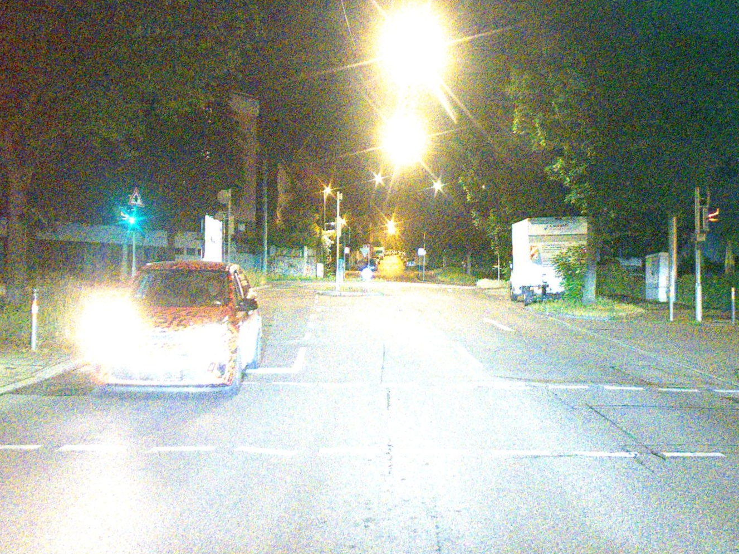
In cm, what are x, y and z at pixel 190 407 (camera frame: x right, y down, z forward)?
(-190, 132, 971)

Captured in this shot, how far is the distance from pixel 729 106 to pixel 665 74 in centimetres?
317

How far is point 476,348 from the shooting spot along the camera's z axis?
640 inches

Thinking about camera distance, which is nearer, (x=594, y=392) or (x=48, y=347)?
(x=594, y=392)

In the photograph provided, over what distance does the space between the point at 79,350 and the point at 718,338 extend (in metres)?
12.1

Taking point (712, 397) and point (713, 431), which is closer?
point (713, 431)

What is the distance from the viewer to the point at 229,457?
7.16 m

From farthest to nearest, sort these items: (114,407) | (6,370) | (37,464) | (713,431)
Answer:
(6,370) > (114,407) > (713,431) > (37,464)

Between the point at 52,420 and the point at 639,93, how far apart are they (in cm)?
2610

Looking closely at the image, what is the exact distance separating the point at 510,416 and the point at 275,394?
2.85 m

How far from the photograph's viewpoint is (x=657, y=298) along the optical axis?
3206 centimetres

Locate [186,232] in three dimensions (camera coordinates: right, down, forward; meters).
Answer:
(-11.01, -2.59, 54.90)

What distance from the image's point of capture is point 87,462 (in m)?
7.02

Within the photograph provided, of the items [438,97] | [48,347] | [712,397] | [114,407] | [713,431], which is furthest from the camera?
[438,97]

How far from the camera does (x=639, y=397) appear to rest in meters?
10.5

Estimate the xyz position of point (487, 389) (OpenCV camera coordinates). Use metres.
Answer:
(1.46, 1.33, 11.11)

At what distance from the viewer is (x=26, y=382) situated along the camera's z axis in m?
11.2

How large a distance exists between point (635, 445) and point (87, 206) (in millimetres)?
44781

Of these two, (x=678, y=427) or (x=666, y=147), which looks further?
(x=666, y=147)

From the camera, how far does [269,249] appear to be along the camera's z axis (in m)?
70.0

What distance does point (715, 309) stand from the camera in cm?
2716

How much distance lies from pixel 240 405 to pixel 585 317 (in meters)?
16.9

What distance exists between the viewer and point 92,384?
11.3 metres
